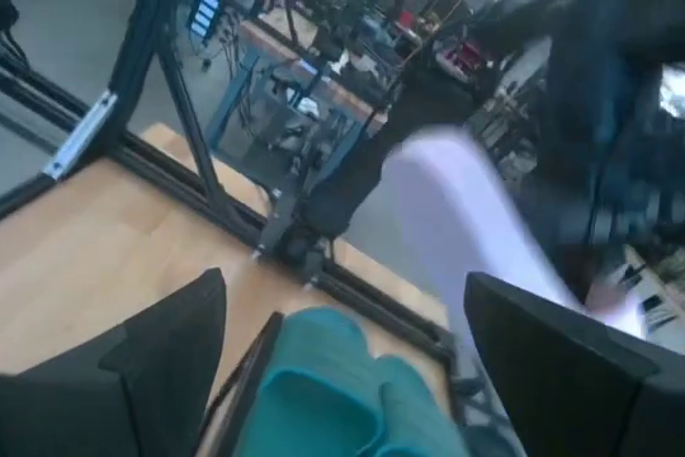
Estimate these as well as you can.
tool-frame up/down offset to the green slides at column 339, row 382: 16.2 cm down
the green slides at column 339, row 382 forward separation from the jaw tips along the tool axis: 15.2 cm
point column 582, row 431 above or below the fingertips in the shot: below
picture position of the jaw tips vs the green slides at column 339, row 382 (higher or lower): higher
